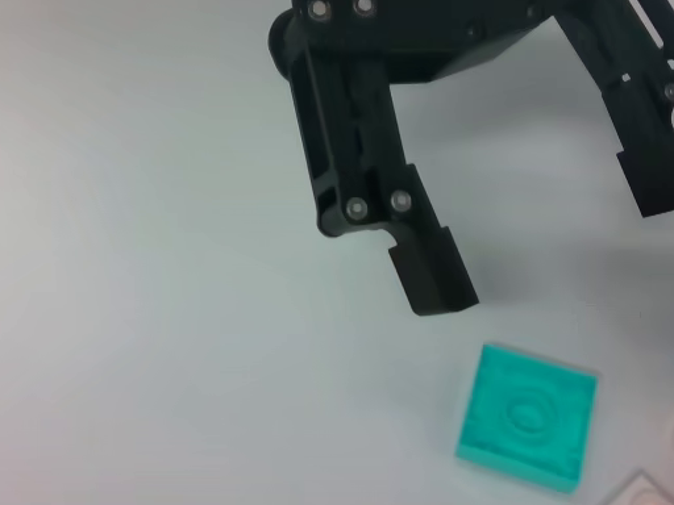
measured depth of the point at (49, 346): 9.4 in
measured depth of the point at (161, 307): 9.7 in
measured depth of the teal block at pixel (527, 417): 8.6 in
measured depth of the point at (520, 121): 11.2 in
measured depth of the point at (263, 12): 12.4 in
